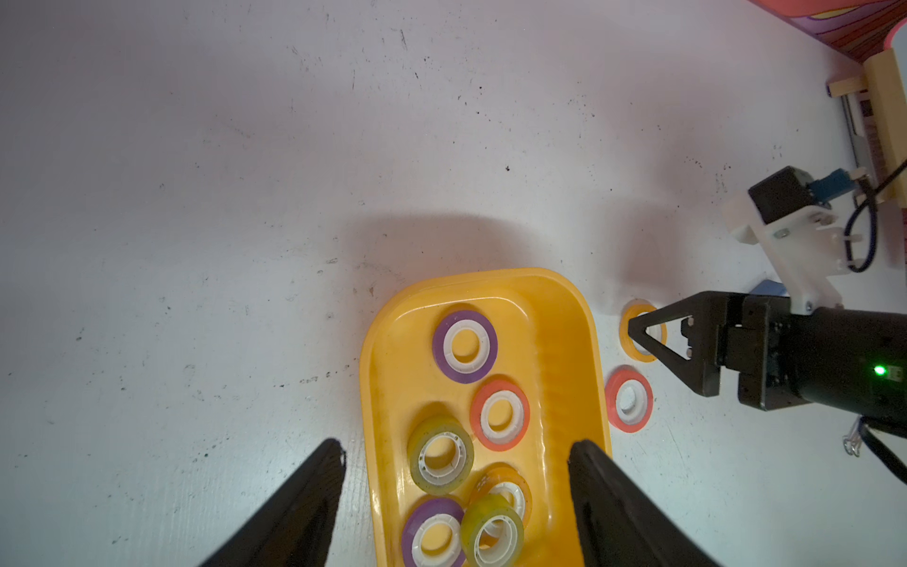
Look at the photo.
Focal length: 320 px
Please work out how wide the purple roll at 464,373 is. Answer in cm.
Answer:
5.5 centimeters
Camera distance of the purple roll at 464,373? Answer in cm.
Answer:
25.5 centimeters
